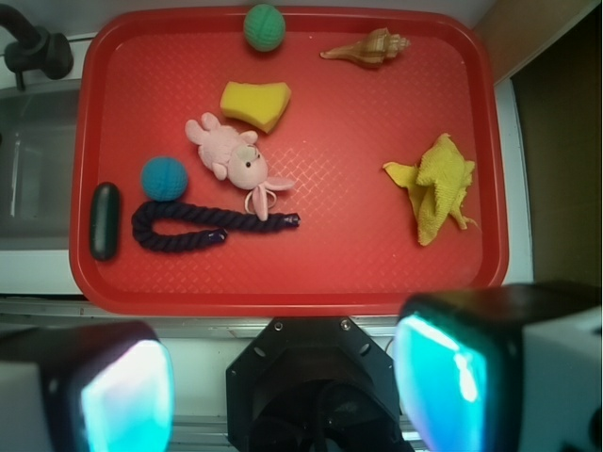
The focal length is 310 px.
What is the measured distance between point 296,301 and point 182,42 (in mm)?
280

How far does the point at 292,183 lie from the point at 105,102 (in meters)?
0.206

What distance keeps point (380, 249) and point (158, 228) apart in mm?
209

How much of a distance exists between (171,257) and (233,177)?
3.73 inches

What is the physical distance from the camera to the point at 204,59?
0.999ft

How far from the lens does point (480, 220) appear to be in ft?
0.976

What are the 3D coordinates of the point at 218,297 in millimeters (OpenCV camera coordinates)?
(-62, 61, 283)

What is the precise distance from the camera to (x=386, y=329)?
0.289 metres

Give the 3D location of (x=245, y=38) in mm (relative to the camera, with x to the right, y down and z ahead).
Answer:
(-42, -195, 307)

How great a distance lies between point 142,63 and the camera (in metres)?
0.303

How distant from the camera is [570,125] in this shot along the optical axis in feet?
0.845

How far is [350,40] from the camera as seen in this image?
311mm

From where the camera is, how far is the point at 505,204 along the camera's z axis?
0.929 feet

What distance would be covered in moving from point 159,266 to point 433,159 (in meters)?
0.265

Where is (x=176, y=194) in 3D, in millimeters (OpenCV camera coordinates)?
(-99, -33, 279)

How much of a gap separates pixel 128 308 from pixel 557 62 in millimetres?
459

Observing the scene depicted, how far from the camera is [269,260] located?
0.291m

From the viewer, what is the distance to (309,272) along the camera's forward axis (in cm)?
29.1
